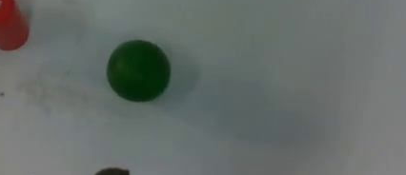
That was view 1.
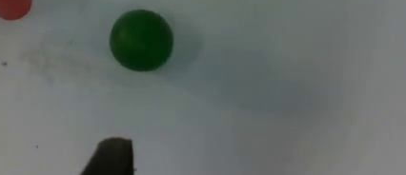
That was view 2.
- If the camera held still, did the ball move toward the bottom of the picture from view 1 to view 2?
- No
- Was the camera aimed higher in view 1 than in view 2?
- Yes
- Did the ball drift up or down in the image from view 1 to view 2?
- Up
